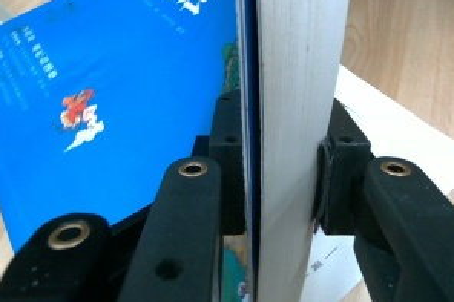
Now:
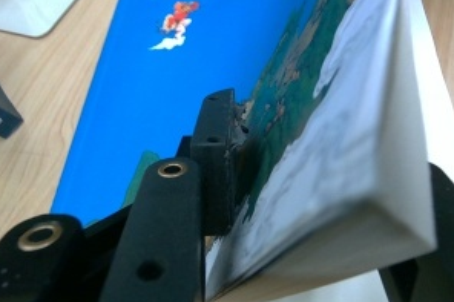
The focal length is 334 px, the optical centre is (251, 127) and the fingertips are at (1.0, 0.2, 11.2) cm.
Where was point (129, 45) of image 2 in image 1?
[29, 155]
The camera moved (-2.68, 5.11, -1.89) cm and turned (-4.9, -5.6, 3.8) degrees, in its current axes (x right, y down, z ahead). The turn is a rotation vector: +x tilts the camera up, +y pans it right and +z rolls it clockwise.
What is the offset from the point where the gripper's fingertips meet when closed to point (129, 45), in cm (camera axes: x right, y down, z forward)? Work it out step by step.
In image 1: (29, 155)
Lens distortion: small
Corrected for the turn = (29, 155) rotated by (4.9, 5.6, -3.8) degrees = (76, 138)
Shift in y = 138 - 45 = 93 px
Pixels from centre = 138 - 127 = 11 px
Depth = (focal length × move down - pixels from centre × move ahead) / shift = (334 × 5.11 - 11 × (-1.89)) / 93 = (1706.74 - (-20.79)) / 93 = 1727.53 / 93 = 18.6 cm
Right of the camera = (x - centre x) × depth / focal length = (129 - 251) × 18.6 / 334 = -6.8 cm
Down from the camera = (y - centre y) × depth / focal length = (45 - 127) × 18.6 / 334 = -4.6 cm
Offset = (right, down, depth) - fingertips = (-6.8, -4.6, 18.6) - (1.0, 0.2, 11.2) = (-7.8, -4.8, 7.4) cm
Between the fingers? no
